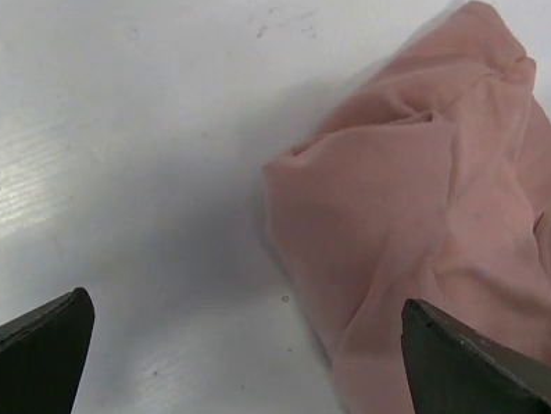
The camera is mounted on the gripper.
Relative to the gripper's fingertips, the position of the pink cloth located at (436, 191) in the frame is higher.
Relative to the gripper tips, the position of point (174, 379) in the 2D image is lower.
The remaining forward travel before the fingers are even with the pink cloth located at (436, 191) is 0.068m.
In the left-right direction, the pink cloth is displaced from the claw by 0.071m to the right.
